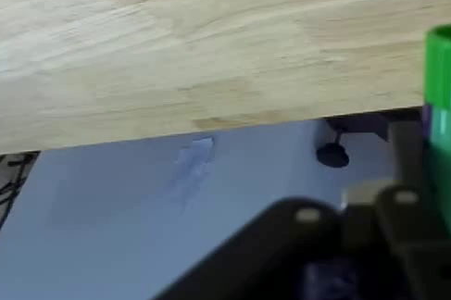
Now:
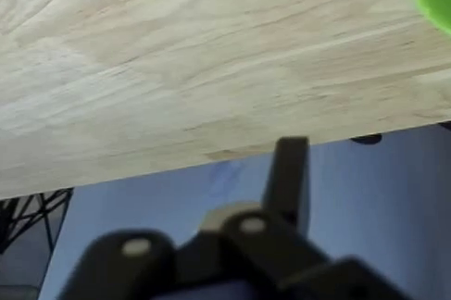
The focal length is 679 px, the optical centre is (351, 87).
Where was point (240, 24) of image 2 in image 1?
out of view
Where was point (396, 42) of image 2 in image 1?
[416, 4]
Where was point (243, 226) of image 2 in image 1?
on the gripper
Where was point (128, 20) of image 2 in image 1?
out of view
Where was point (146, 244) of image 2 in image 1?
on the gripper
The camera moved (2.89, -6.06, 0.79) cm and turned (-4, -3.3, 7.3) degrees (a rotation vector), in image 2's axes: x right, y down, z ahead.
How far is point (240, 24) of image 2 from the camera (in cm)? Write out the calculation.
In image 1: out of view, so can't triangulate
Depth by eye ≈ 42.1 cm
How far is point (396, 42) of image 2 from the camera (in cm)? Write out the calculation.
In image 1: (416, 4)
Lens distortion: small
Corrected for the turn = (416, 4) rotated by (4, 3.3, -7.3) degrees = (442, -56)
Parallax in y = -56 − 42 = -98 px
Pixels from centre = -56 − 87 = -143 px
Depth = (focal length × move down − pixels from centre × move ahead) / parallax = (679 × (-6.06) − (-143) × 0.79) / (-98) = (-4114.74 − (-112.97)) / (-98) = -4001.77 / (-98) = 40.8 cm
